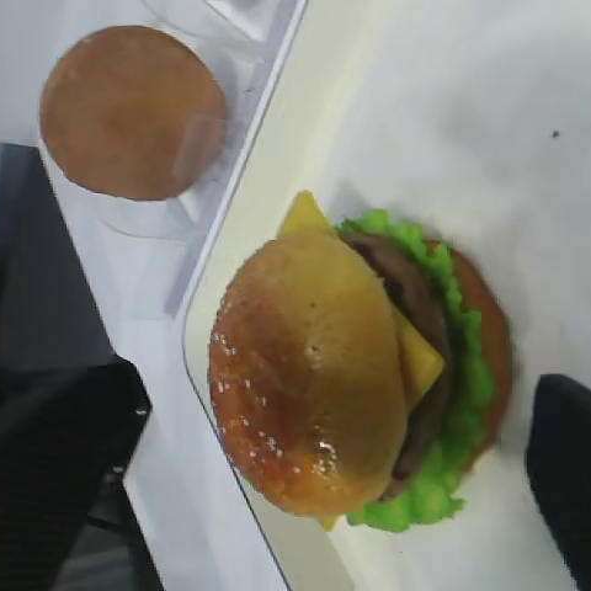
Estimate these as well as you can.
> Going 10 centimeters along the direction the fingers point: short of the meat patty still?
Options: No | Yes
No
> need to line the fingers up with the meat patty, which way, left or right?
Options: left | right
right
